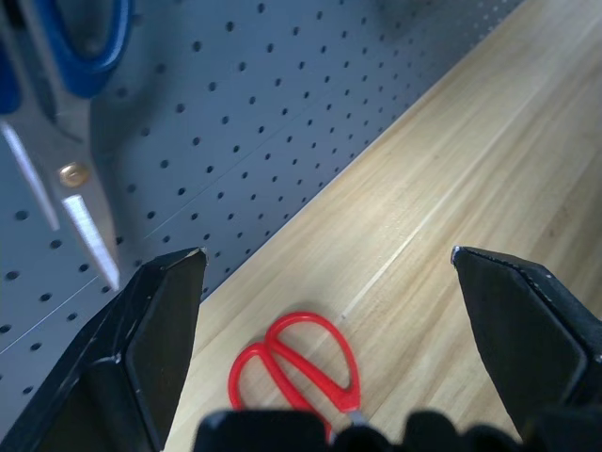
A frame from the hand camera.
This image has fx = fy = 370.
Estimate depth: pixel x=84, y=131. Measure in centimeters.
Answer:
around 14.5 centimeters
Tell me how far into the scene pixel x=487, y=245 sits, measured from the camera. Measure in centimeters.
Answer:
around 29.5 centimeters
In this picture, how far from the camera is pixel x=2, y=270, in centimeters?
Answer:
around 18.1 centimeters
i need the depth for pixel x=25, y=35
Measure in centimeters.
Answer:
around 12.0 centimeters
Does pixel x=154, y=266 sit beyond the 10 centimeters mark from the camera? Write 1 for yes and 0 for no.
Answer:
0
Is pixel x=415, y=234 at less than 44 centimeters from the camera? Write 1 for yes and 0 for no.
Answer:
1
